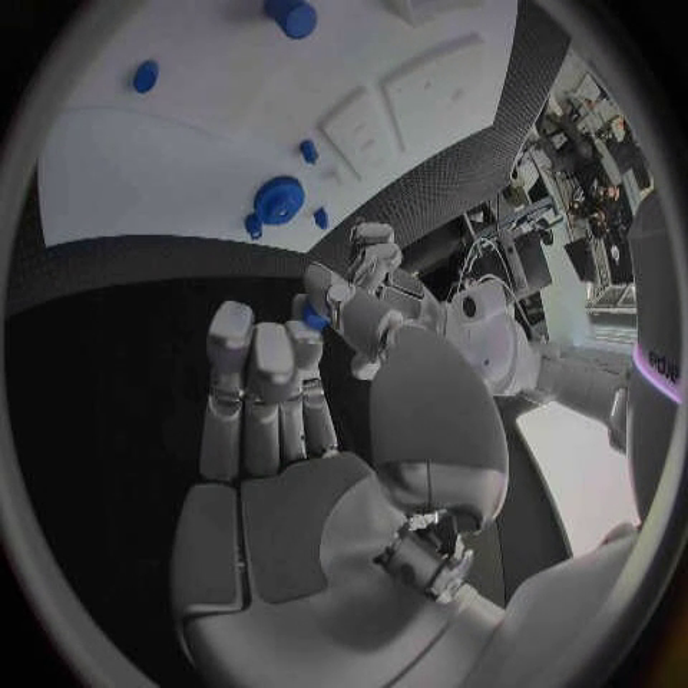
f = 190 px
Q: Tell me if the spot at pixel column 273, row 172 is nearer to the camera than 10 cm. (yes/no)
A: No
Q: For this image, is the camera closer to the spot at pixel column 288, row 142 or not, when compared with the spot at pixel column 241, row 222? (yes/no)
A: Yes
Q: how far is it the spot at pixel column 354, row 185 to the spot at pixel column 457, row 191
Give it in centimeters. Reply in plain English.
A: The actual distance between the spot at pixel column 354, row 185 and the spot at pixel column 457, row 191 is close to 32.2 cm.
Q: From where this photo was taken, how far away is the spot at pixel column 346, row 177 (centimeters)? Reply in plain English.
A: By my estimate, the spot at pixel column 346, row 177 is 22.0 cm from the camera.
